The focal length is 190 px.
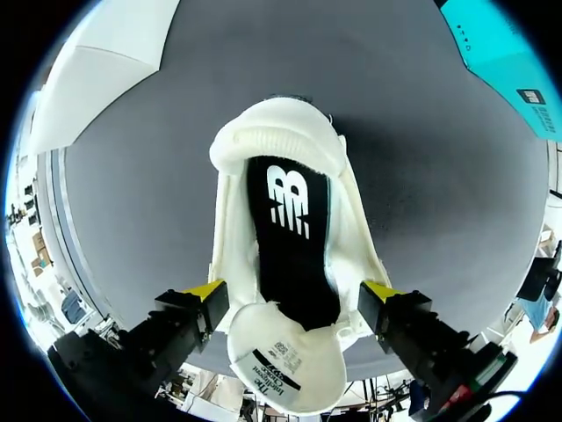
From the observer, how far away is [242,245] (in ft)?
0.416

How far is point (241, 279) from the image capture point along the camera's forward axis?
125 mm

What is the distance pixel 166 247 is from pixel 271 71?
0.808ft

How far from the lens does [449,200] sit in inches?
6.41

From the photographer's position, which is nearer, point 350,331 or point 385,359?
point 350,331

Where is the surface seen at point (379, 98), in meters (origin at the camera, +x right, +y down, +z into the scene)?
(0.081, -0.113, 0.136)

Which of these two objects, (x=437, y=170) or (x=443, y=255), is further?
(x=443, y=255)

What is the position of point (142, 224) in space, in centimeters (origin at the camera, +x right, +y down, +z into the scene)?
(-21.6, 1.2, 19.7)

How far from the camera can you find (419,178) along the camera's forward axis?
159 mm

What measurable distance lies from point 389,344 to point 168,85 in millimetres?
292

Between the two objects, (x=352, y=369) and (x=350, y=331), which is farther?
(x=352, y=369)

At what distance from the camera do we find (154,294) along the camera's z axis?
24.8 centimetres

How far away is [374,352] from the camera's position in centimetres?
26.5

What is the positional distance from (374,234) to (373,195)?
1.67 inches

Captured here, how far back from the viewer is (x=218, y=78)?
0.136 metres

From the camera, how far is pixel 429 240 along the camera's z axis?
0.595ft

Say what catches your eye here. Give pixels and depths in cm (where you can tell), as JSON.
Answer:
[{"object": "black insole", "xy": [289, 237], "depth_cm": 14.7}, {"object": "shoe", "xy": [237, 265], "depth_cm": 12.0}, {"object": "tongue", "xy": [281, 360]}]

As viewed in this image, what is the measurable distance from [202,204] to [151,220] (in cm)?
9.5
